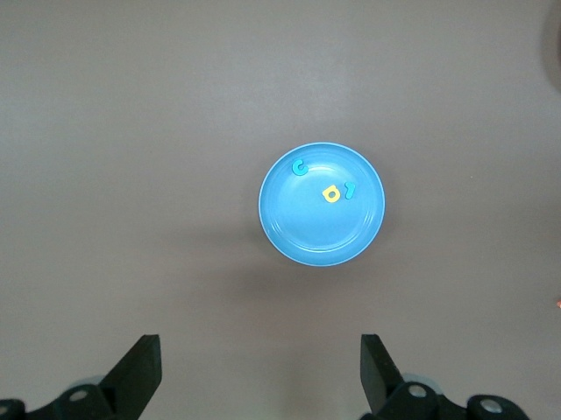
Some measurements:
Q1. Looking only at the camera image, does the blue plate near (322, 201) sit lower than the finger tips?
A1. no

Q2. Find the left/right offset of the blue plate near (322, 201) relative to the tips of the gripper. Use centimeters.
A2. 7.2 cm right

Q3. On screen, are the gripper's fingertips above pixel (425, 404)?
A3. yes

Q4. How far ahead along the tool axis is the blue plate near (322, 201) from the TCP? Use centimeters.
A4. 39.0 cm

